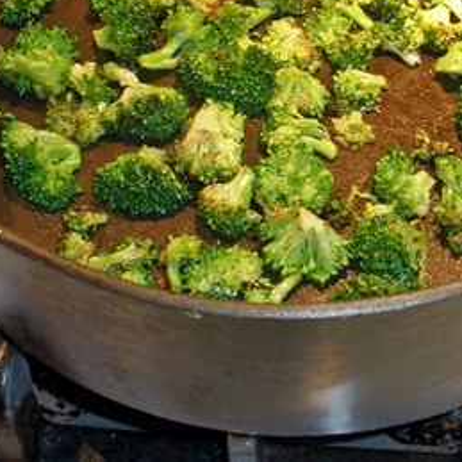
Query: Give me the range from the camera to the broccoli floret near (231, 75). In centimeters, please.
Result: 52.2
